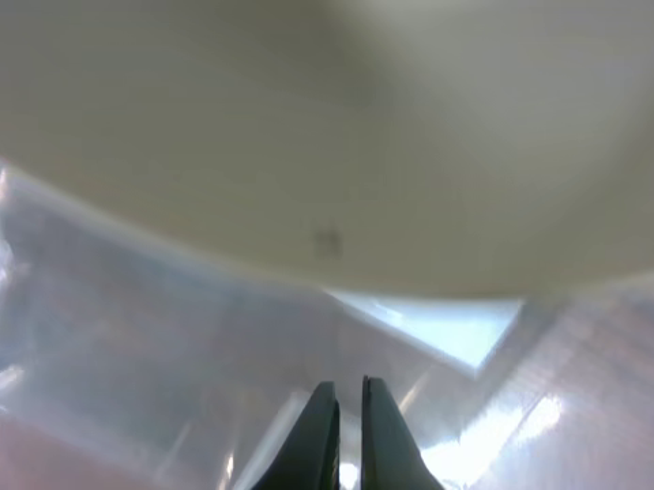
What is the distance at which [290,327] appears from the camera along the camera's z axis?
0.140m

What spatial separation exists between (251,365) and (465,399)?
0.071 metres

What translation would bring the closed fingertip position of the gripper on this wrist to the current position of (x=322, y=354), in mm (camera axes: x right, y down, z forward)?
(-4, 1, 47)

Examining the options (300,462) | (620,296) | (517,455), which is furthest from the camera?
(517,455)

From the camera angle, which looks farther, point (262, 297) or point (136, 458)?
point (136, 458)

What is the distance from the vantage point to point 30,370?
0.502 feet

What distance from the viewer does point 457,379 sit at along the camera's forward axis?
0.142 metres

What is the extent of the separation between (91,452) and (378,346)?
0.369 ft

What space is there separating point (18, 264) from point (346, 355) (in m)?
0.108

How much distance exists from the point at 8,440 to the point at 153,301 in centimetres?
8.3

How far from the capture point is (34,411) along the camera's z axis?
0.518 feet

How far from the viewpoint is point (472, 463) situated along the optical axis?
15.3 cm

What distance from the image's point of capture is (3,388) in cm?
15.6

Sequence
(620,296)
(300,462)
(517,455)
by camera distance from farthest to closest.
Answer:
(517,455), (620,296), (300,462)

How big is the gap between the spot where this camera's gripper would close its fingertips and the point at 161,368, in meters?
0.079

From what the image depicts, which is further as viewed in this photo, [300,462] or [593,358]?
[593,358]

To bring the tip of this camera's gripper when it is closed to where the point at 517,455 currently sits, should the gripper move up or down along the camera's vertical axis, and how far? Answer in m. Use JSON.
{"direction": "down", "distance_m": 0.038}

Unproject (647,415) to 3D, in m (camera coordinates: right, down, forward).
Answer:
(0.107, 0.057, 0.143)

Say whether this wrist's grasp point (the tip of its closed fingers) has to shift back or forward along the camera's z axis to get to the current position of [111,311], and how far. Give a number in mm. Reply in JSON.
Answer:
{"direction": "forward", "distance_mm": 49}

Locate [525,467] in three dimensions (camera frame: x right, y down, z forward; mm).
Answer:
(69, 78, 152)

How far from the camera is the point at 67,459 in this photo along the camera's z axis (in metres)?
0.164

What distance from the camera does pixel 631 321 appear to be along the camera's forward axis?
133mm

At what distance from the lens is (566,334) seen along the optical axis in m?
0.135

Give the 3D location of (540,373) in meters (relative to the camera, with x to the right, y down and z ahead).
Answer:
(0.069, 0.042, 0.140)

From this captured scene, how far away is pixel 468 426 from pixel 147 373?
110 millimetres
